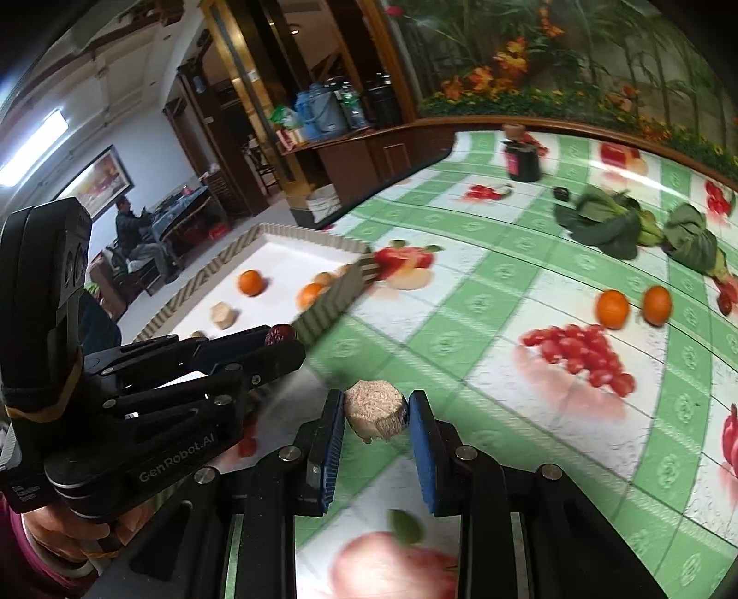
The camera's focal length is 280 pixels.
Input: Distance from the spot at pixel (155, 284) to the spot at pixel (366, 147) (metres)?
Output: Roughly 3.54 m.
Input: How much more depth does the spot at pixel (229, 170) have than the spot at pixel (366, 147) (metres)?
Output: The gap is 1.64 m.
Input: I want to know how far the spot at pixel (229, 170) is from the spot at pixel (418, 150). I need it in metres.
Output: Best guess: 2.84 m.
Input: Am I right that the spot at pixel (168, 254) is closer to the camera than the spot at pixel (284, 299), or not? Return a boolean.
Output: False
Input: How far is the spot at pixel (155, 284) from where the picture was taken (metres)?
Output: That's 3.11 m.
